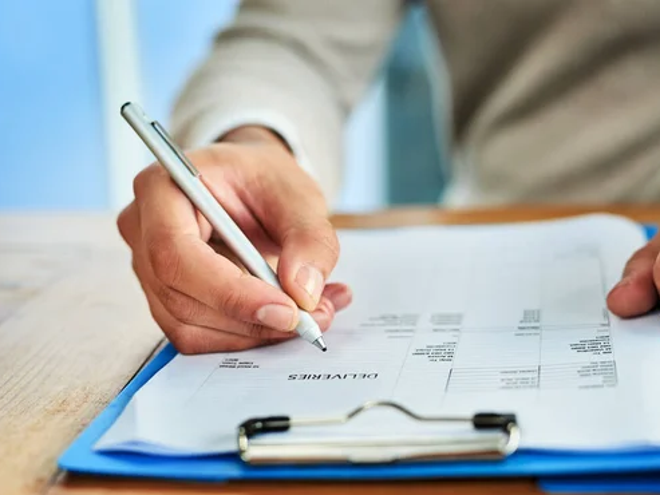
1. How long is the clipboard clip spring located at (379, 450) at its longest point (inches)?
Around 3.8 inches, longest side.
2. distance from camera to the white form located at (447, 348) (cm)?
57.3 centimeters.
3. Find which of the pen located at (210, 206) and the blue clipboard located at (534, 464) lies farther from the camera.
The pen is further.
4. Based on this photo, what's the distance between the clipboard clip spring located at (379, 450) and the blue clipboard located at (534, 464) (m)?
They're about 0.053 meters apart.
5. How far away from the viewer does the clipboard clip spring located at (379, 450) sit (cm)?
About 49.0 centimeters from the camera.
